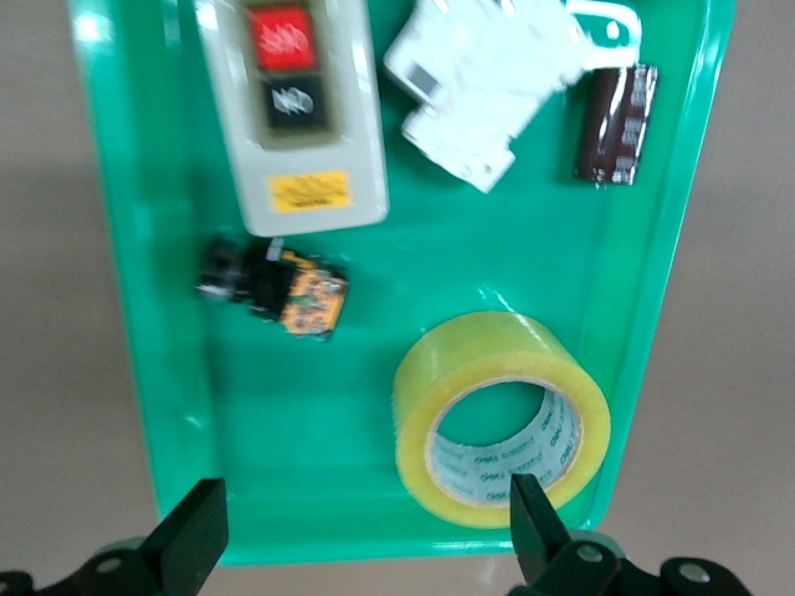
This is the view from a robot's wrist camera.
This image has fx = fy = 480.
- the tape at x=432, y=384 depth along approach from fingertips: 7 cm.
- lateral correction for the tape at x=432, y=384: Right.
